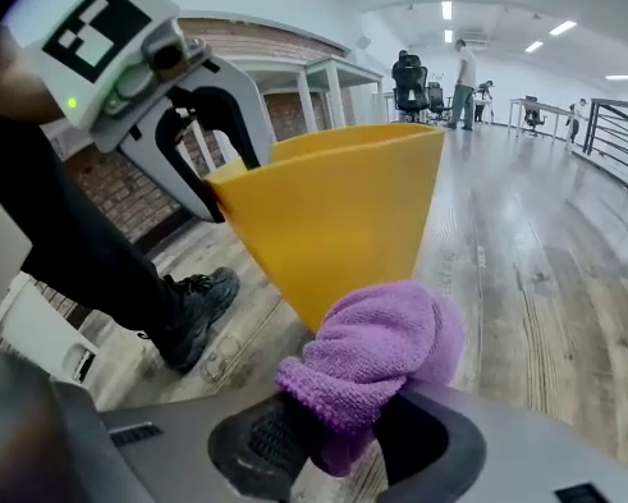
1. How far off is the bunched purple cloth at (376, 348) from whoever took this picture?
A: 4.1 cm
B: 6.9 cm
B
2. Give me the range from the camera to the spot at pixel (480, 181).
A: 71.3 cm
B: 231.9 cm
C: 156.5 cm
D: 105.6 cm
A
3. Range to the spot at pixel (255, 126)?
A: 8.8 cm
B: 13.9 cm
B
4. Is it the case that the spot at pixel (196, 382) is closer to the camera than the spot at pixel (328, 402)?
A: No
B: Yes
A
